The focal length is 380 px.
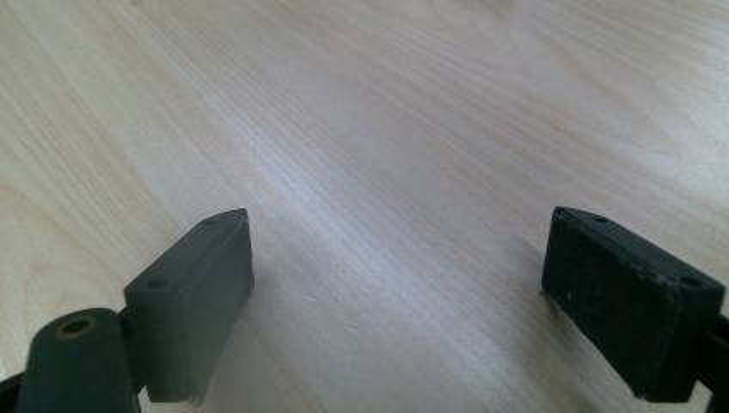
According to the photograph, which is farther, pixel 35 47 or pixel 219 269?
pixel 35 47

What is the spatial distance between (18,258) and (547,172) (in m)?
0.163

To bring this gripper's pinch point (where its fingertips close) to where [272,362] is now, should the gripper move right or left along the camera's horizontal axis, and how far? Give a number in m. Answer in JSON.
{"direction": "left", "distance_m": 0.032}

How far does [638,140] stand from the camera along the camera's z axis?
0.128 meters

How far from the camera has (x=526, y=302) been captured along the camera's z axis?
0.102 meters

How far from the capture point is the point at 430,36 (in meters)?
0.153

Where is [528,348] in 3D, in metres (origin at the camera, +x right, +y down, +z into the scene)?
(0.043, 0.037, 0.096)

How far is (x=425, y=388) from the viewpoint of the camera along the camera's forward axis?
92mm

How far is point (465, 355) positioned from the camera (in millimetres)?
95

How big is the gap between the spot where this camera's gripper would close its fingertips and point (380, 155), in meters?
0.027

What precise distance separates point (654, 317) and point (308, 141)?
102 mm

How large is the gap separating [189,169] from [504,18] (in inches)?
5.52

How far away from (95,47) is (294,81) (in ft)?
0.284

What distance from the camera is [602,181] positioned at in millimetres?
120

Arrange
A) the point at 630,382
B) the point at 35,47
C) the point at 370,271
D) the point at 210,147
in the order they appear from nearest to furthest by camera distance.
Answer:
the point at 630,382, the point at 370,271, the point at 210,147, the point at 35,47

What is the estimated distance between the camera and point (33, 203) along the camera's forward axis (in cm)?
11.7

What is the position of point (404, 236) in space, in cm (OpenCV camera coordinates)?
(1.2, 0.9, 11.1)

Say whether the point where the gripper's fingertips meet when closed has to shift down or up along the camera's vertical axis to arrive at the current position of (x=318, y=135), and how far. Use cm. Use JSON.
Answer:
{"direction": "up", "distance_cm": 3.1}

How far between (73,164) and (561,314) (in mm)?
158

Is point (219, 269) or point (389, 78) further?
point (389, 78)

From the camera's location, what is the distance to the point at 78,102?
0.137m

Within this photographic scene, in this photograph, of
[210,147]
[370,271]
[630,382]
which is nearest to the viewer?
[630,382]

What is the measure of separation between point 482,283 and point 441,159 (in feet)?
0.140

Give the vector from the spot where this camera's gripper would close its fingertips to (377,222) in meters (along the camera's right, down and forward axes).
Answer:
(-0.005, -0.001, 0.001)

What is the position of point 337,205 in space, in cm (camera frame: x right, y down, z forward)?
(-0.8, 0.0, 11.6)

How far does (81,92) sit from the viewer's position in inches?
5.50
